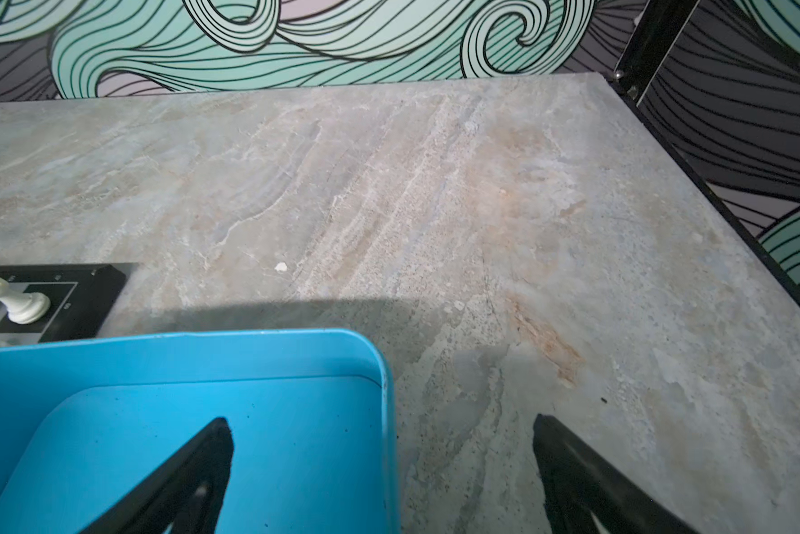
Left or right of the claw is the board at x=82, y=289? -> Left.
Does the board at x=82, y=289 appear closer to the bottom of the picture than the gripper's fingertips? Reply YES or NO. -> NO.
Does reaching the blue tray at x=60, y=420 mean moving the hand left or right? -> Left.
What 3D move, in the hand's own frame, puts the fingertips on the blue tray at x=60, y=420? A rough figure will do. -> Left: 164 mm; down: 52 mm; forward: 45 mm.
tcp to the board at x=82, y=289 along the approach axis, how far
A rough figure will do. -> 101 mm.
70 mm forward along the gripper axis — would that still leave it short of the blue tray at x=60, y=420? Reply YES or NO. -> NO.
